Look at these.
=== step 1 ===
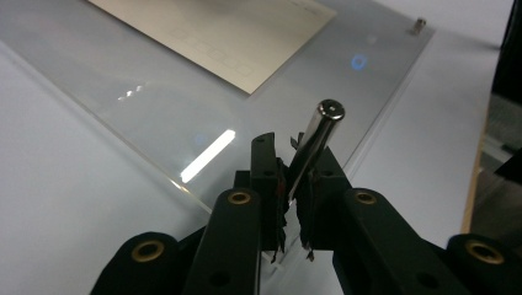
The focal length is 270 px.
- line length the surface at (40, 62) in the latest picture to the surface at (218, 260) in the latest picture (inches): 6.5
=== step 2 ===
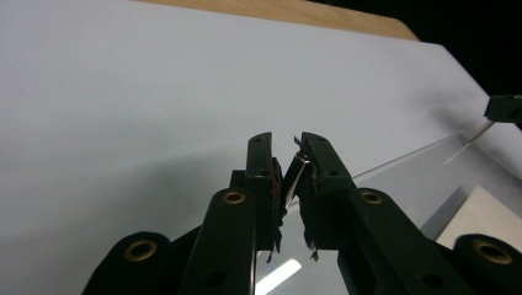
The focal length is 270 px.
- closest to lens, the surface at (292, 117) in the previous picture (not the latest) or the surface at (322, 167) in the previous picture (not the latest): surface at (322, 167) in the previous picture (not the latest)
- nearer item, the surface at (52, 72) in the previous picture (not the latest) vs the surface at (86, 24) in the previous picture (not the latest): surface at (52, 72) in the previous picture (not the latest)
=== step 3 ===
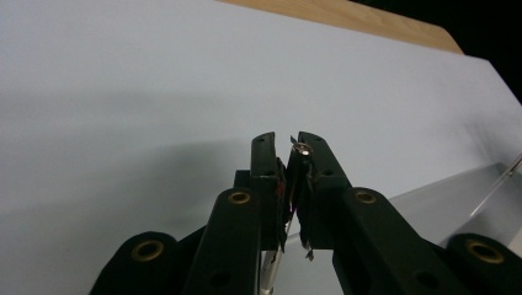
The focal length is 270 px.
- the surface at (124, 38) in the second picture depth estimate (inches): 6.5
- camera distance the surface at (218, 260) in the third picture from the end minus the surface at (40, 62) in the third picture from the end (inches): -3.8
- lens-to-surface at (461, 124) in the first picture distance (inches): 6.9
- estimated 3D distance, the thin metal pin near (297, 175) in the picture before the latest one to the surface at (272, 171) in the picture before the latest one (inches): 0.4
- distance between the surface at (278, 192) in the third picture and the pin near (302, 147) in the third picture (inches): 0.8
